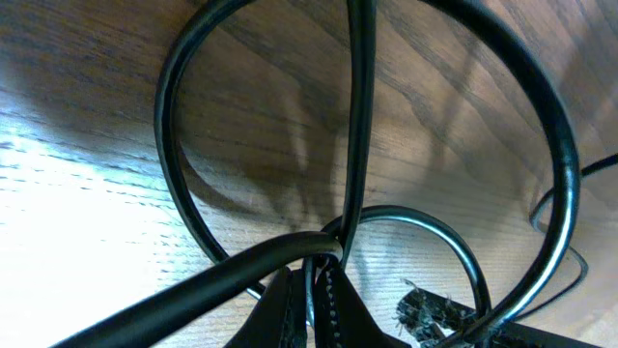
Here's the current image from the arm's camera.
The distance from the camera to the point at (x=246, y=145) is 9.2 cm.
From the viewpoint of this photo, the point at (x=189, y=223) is 9.3 cm away.
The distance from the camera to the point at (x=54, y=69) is 6.3 cm.
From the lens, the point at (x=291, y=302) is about 7.7 cm away.
